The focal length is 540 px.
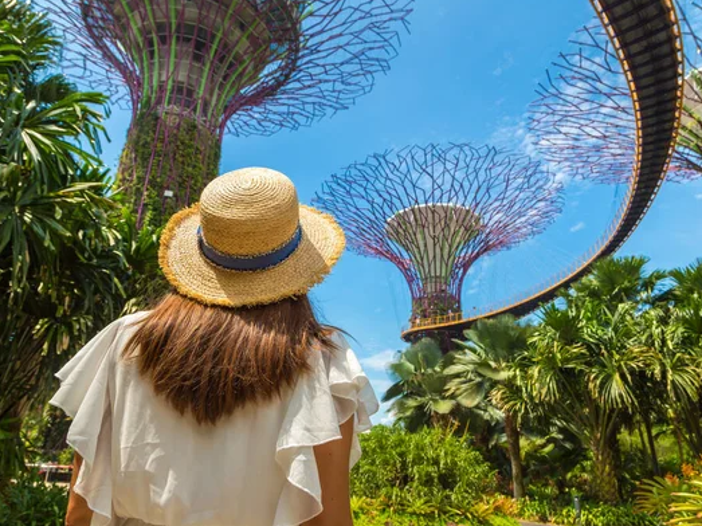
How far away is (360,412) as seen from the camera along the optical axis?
1161mm

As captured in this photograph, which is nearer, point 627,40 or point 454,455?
point 454,455

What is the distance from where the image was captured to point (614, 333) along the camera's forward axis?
1203 centimetres

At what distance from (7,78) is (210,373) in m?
5.12

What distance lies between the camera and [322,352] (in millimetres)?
1130

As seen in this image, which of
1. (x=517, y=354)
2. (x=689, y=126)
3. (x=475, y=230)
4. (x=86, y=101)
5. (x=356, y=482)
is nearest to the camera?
(x=86, y=101)

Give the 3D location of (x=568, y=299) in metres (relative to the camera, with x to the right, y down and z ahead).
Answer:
(5.61, 0.95, 14.19)

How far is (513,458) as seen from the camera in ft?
47.4

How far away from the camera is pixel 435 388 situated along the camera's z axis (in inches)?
673

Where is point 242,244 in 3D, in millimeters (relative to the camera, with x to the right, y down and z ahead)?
(-240, -40, 1195)

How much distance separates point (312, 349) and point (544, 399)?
1209cm

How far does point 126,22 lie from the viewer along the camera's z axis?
14.7 m

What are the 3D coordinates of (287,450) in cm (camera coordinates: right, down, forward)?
(-12, 35, 102)

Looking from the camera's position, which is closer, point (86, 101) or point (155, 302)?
point (155, 302)

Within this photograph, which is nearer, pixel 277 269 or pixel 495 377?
pixel 277 269

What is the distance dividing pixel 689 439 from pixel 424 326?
57.3 ft

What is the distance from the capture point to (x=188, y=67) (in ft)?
50.2

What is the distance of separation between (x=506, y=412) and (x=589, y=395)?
218 centimetres

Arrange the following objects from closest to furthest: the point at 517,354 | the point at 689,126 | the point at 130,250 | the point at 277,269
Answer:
the point at 277,269
the point at 130,250
the point at 517,354
the point at 689,126

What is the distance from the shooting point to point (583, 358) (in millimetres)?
12065

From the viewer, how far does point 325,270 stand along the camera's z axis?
1.26 m

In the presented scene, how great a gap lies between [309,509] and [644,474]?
16.9m

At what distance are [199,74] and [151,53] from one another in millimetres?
1484
